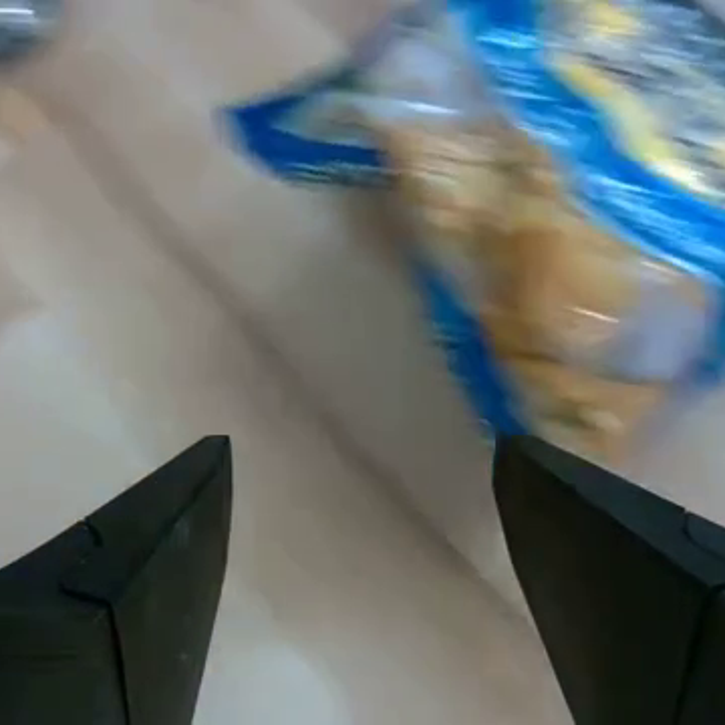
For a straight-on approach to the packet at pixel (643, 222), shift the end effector sixty millimetres right and thirty-four millimetres up.
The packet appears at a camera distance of one hundred forty millimetres.
